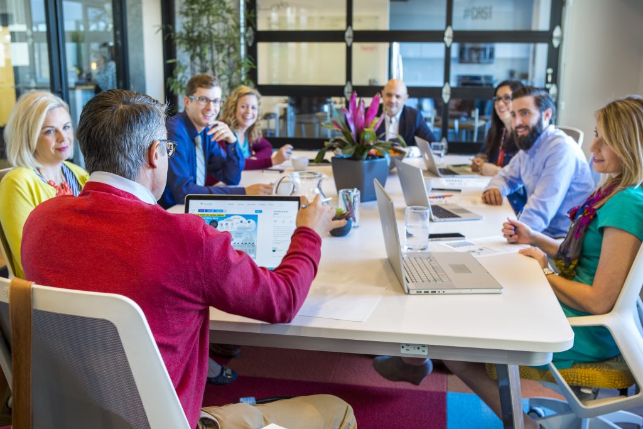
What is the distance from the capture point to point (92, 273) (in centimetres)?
111

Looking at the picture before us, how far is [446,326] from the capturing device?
4.67ft

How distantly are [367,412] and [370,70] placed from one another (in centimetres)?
538

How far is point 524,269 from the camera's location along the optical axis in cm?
187

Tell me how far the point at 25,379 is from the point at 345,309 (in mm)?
758

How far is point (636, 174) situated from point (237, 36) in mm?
5818

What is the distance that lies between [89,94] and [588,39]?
527 centimetres

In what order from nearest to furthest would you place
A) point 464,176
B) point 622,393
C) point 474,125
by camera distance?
point 622,393
point 464,176
point 474,125

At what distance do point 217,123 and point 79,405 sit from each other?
2.45 metres

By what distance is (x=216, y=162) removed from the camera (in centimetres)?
343

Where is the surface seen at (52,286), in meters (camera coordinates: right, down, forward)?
(-0.50, 0.13, 1.14)

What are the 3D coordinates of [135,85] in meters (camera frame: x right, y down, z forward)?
(-2.00, -1.38, 6.61)

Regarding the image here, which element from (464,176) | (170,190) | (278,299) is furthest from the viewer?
(464,176)

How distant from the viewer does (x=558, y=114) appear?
6.93 metres

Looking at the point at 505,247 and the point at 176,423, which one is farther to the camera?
the point at 505,247

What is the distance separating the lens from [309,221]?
4.95 feet

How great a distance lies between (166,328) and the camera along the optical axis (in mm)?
1158

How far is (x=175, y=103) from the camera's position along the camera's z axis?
7.29 metres

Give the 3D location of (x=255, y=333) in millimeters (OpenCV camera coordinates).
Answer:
(-157, 285, 1475)

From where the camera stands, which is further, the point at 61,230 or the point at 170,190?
the point at 170,190

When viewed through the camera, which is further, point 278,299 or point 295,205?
point 295,205

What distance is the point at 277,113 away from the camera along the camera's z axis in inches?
295

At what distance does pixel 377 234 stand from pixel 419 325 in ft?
2.94
